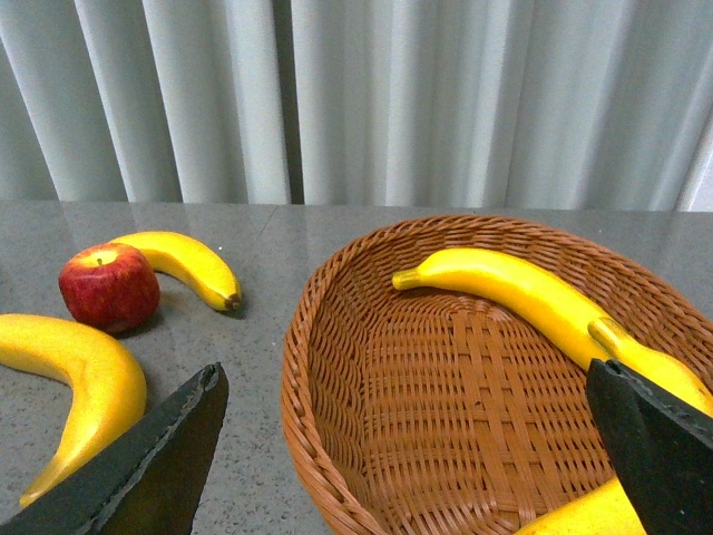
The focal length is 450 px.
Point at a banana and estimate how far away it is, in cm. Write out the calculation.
Location: (176, 255)
Endpoints: (173, 275), (197, 240)
Apparent size = √((197 − 173)² + (275 − 240)²) = 42 px
Real size ≈ 4.1 cm
Depth = focal length × real size / apparent size = 450 × 4.1 / 42 = 43.9 cm
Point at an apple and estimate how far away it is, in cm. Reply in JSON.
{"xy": [109, 290], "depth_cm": 34.2}
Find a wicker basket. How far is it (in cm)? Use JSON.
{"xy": [437, 417], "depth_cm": 27.9}
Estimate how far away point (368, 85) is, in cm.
57.0
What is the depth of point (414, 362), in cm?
32.3
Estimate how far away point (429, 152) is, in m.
0.62
